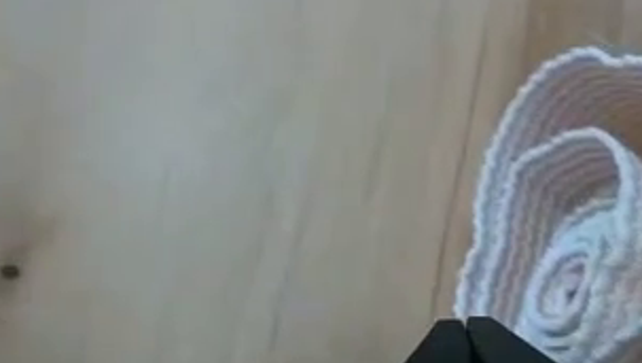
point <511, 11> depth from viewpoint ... 0.163 m
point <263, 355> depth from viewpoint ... 0.119 m
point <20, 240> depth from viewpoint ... 0.112 m
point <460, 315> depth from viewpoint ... 0.132 m
